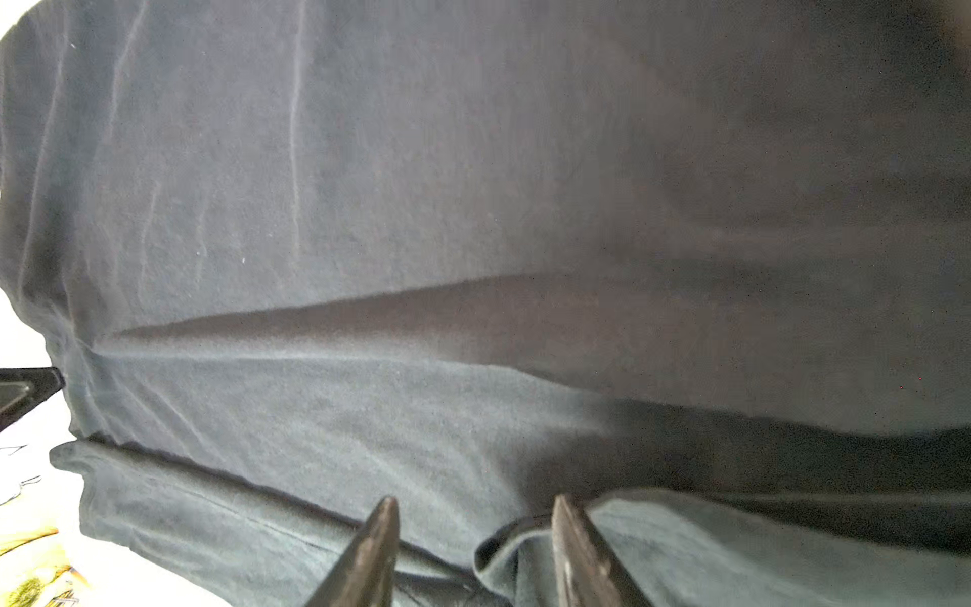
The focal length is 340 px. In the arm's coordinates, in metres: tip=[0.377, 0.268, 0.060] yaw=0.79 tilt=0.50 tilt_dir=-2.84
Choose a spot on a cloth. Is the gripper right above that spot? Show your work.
Cloth: pixel (470, 258)
Going straight down, the gripper lands at: (522, 429)
Offset right in the picture ≈ -0.023 m
Offset up in the picture ≈ 0.062 m
Picture right, in the arm's axes = (cos(yaw), sin(yaw)) = (cos(0.79), sin(0.79)) = (0.704, 0.710)
Picture up, in the arm's axes = (-sin(yaw), cos(yaw)) = (-0.710, 0.704)
Move = offset right · picture right + offset up · picture up = -0.023 · (0.704, 0.710) + 0.062 · (-0.710, 0.704) = (-0.060, 0.027) m
Target = tip + move = (0.377, 0.268) + (-0.060, 0.027) = (0.317, 0.295) m
Distance to move = √((-0.060)² + 0.027²) = 0.066 m
Lined up (within 0.02 m)? 0.066 ≥ 0.02, so no
